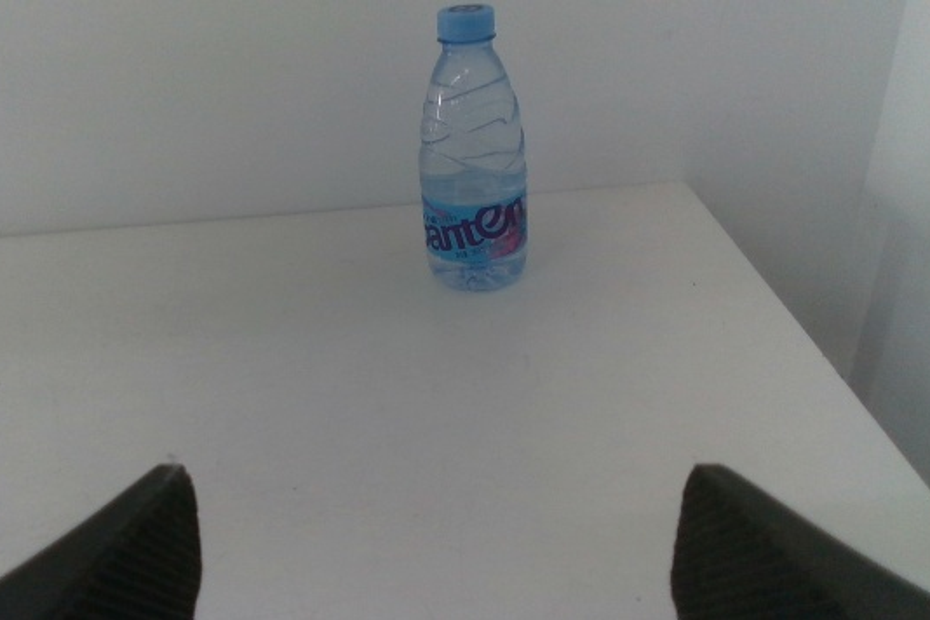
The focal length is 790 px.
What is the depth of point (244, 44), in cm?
56.8
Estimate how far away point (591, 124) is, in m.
0.599
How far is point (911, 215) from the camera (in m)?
0.564
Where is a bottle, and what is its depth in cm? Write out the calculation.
Pixel: (471, 154)
Endpoints: (421, 149), (524, 146)
Size in the image = √((524 - 421)² + (149 - 146)²) = 103 px
Real size ≈ 6.0 cm
Depth = focal length × real size / size in the image = 790 × 6.0 / 103 = 46.0 cm
